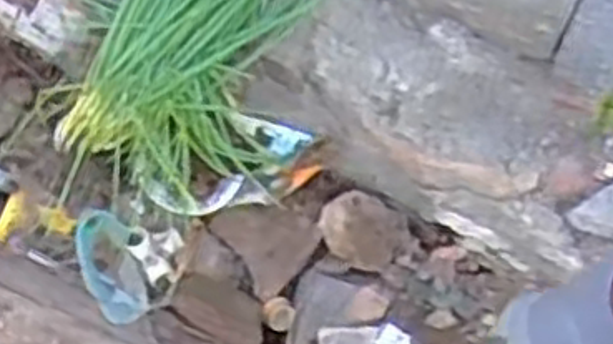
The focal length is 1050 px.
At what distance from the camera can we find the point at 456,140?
3.627 ft

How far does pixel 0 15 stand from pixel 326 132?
1.519 ft

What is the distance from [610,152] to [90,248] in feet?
1.843

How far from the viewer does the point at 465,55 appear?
1101mm

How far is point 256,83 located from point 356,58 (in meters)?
0.123

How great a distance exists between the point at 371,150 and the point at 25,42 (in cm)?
48.1

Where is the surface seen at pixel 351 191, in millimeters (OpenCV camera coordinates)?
(48, 22, 1175)

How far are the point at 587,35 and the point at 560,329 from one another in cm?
50.5

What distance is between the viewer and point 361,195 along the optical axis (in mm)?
1176

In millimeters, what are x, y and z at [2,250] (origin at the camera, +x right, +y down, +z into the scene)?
(-329, 85, 1116)

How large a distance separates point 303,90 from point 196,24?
5.85 inches

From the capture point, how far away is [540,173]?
111.9 centimetres

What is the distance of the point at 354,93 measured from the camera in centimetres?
112.8

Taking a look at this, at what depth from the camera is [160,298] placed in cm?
114.5

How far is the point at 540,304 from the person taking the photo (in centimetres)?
63.9

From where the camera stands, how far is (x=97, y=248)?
45.53 inches

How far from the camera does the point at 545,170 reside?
1.123 m

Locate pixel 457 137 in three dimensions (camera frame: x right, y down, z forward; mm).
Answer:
(153, -36, 1104)
